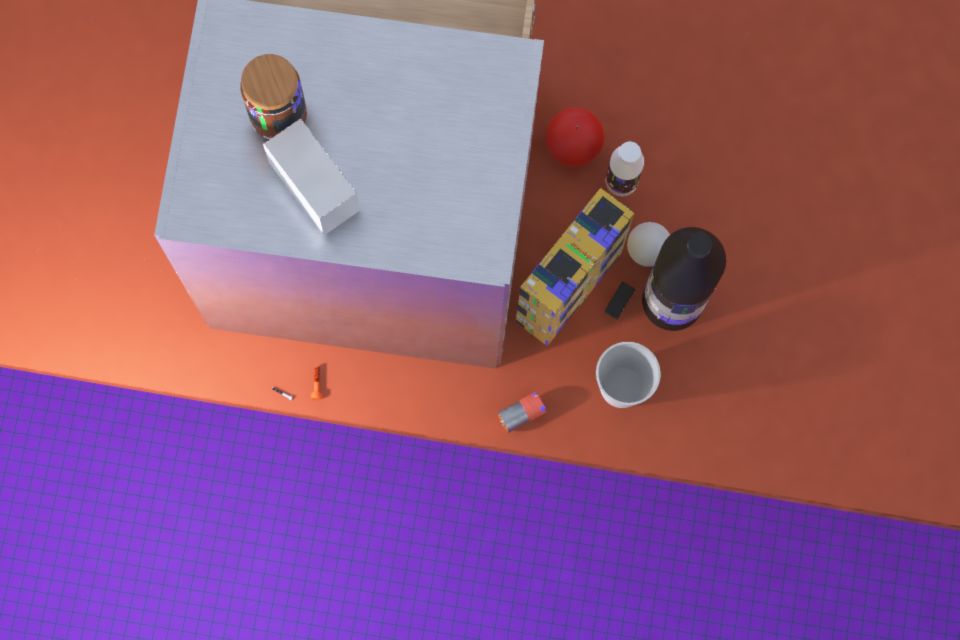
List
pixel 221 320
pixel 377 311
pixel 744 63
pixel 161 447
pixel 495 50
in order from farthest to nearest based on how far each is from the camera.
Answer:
pixel 161 447 > pixel 744 63 > pixel 221 320 > pixel 377 311 > pixel 495 50

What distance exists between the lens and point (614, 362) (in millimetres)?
2635

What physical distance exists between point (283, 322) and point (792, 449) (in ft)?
2.404

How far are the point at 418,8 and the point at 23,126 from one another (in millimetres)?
700

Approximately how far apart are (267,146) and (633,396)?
74.5 cm

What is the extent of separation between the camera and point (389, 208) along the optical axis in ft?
7.255

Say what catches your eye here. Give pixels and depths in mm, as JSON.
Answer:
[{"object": "jar", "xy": [272, 94], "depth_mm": 2116}]

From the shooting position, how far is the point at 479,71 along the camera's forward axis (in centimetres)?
225.1

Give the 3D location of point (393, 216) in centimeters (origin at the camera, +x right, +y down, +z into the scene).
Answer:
(-10.2, -12.2, 220.9)

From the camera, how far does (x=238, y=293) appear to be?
7.948 ft

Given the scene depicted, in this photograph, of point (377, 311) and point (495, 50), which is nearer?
point (495, 50)

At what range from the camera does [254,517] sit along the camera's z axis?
3242 millimetres

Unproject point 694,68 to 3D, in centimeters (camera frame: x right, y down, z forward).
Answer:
(31.5, -37.0, 276.6)

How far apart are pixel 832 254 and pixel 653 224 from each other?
0.883ft

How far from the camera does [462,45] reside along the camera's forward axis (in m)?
2.258

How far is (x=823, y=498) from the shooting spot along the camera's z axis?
2626 mm

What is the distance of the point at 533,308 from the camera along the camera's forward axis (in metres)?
2.529

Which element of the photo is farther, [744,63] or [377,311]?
[744,63]
